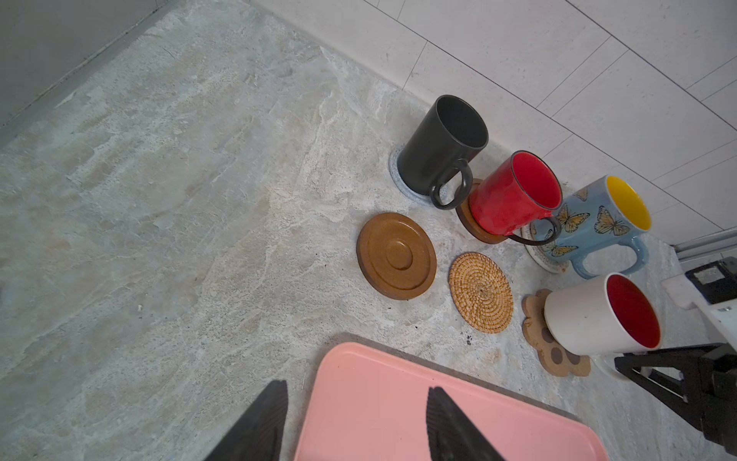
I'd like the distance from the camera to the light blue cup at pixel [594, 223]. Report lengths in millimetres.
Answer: Approximately 360 millimetres.
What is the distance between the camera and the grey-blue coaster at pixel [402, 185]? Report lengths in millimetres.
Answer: Approximately 386 millimetres.
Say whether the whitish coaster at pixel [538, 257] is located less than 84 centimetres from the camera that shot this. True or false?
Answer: True.
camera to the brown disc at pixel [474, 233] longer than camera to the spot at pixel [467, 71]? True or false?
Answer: False.
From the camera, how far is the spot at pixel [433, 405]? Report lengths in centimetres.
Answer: Approximately 8.4 centimetres.
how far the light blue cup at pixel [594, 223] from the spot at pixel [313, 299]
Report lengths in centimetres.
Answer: Approximately 39.6 centimetres.
